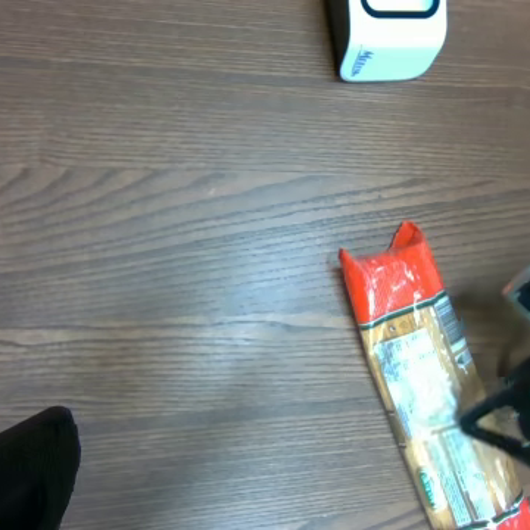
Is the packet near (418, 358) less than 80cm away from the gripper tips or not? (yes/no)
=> Yes.
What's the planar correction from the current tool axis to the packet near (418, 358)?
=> Right 8.1cm and down 17.3cm.
